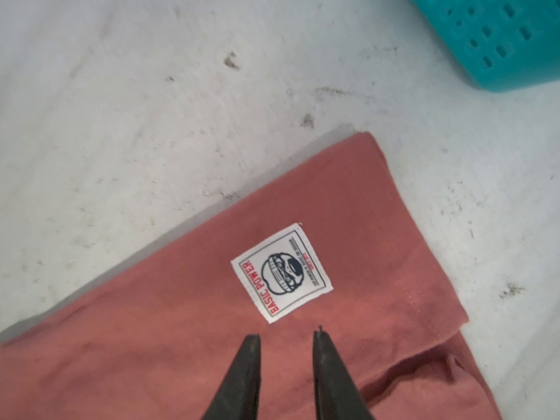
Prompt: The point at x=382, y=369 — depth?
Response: 13.5 cm.

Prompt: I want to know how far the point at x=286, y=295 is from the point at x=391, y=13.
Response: 16.7 cm.

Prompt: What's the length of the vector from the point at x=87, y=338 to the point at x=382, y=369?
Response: 16.7 cm.

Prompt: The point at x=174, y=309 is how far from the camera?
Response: 14.0 cm.

